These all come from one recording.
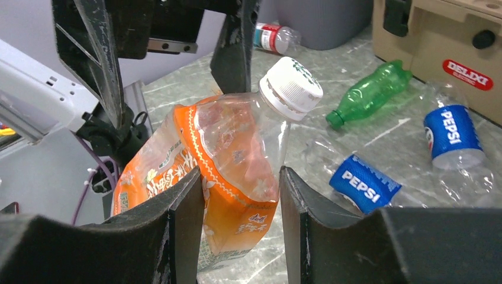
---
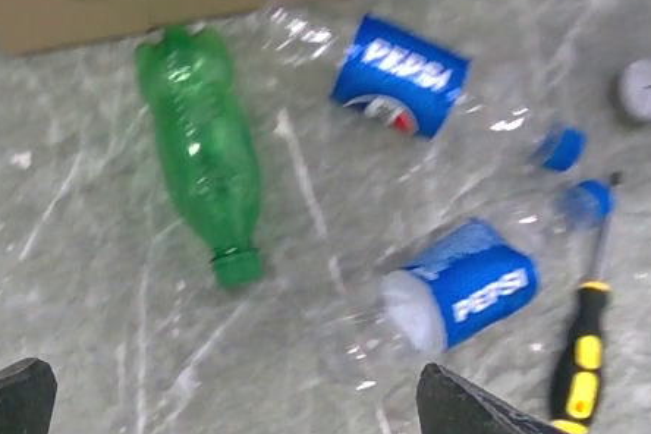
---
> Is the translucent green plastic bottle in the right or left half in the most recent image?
left
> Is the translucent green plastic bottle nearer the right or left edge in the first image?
right
